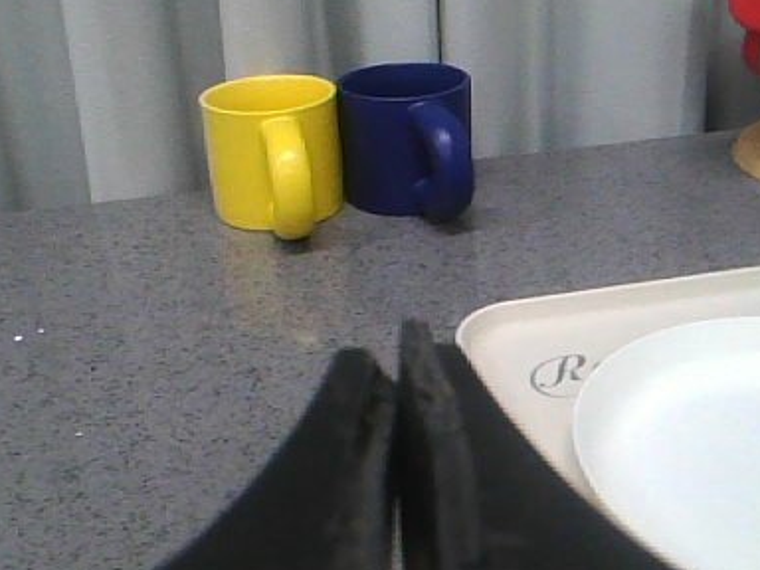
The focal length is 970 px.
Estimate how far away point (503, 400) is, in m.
0.43
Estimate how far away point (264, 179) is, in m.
0.60
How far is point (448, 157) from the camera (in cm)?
57.6
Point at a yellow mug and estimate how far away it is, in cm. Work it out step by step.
Pixel: (270, 125)
Endpoints: (208, 162), (340, 151)
Size in pixels = sqrt((340 - 208)^2 + (162 - 151)^2) = 132 px
Real size ≈ 8.6 cm
Distance = focal length * real size / size in pixels = 970 * 8.6 / 132 = 63.2 cm
